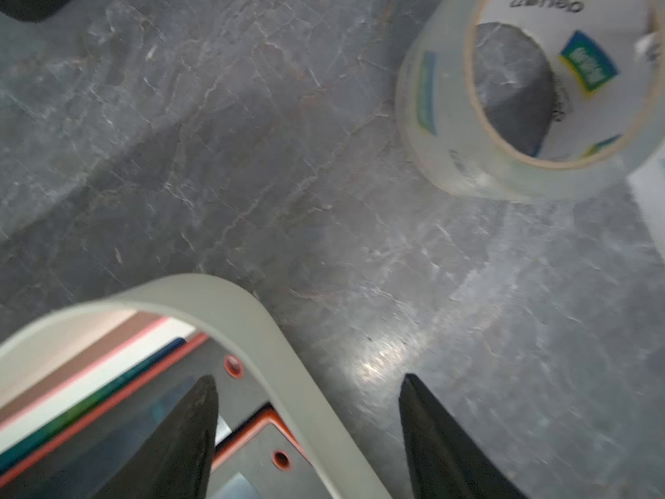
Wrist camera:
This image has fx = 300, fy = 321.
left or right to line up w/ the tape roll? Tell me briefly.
Should be right.
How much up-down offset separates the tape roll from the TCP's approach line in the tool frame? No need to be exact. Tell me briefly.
You need 105mm up.
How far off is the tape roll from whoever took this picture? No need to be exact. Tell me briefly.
132mm, roughly.
